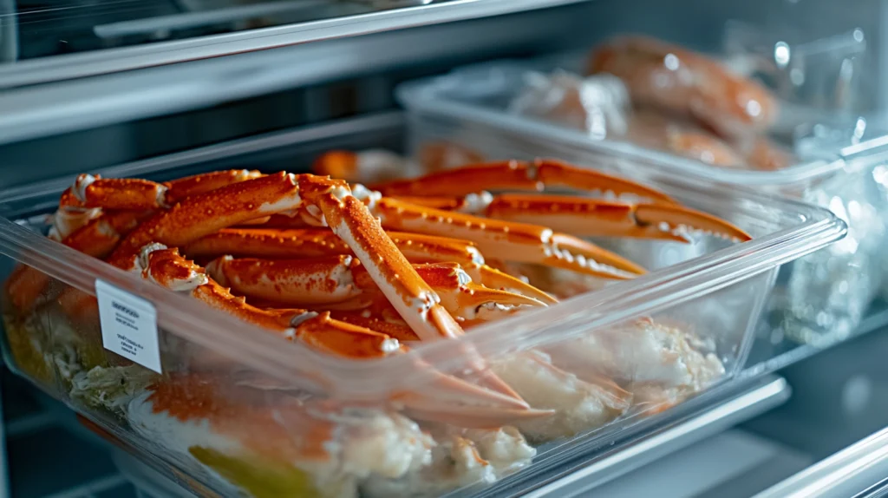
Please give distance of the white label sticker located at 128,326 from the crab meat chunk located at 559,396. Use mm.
158 mm.
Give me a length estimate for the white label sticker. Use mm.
40 mm.
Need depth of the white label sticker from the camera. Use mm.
524 mm.
